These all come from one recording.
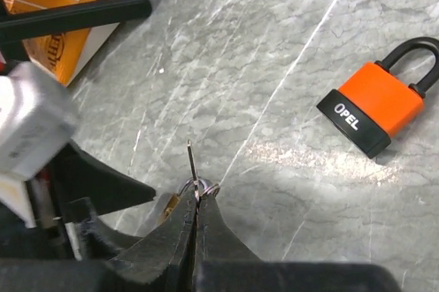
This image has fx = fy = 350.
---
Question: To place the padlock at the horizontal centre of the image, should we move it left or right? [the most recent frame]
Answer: Left

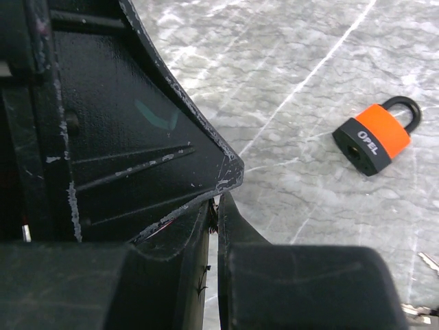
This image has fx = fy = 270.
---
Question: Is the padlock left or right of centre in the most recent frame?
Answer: Right

